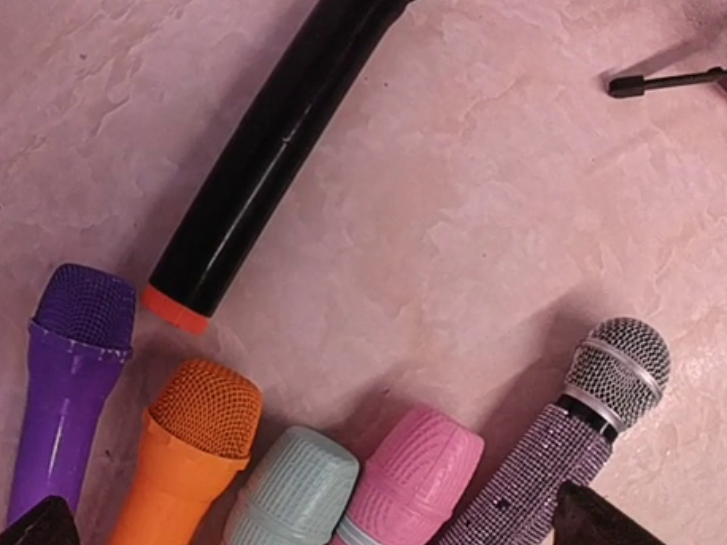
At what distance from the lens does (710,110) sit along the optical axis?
0.311 m

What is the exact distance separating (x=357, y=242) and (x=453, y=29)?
0.441 feet

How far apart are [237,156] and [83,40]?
13.1 cm

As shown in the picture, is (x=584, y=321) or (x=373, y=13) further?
(x=584, y=321)

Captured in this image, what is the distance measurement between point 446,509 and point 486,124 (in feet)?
0.631

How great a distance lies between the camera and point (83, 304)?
21.3 cm

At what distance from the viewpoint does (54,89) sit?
0.263 m

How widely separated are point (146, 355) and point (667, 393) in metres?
0.281

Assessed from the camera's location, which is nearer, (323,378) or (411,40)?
(323,378)

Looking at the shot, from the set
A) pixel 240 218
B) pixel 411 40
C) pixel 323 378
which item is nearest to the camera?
pixel 240 218

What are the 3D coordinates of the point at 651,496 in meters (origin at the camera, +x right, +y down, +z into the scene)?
(0.167, 0.128, 0.277)

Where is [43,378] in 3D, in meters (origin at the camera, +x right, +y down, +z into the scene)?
(-0.133, 0.046, 0.206)

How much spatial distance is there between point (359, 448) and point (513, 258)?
122 mm

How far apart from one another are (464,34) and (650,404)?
0.217 metres

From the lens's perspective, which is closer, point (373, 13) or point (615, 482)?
point (373, 13)

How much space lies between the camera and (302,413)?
0.260 metres

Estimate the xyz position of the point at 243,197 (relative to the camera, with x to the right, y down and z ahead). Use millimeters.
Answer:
(-51, -32, 236)

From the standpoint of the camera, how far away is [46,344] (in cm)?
20.4

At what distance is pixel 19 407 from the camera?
0.795 feet

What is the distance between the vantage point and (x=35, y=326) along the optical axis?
20.6cm

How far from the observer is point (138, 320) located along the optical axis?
256mm

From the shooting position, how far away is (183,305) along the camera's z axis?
229 mm

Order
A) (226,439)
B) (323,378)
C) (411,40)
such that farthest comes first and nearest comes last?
(411,40)
(323,378)
(226,439)
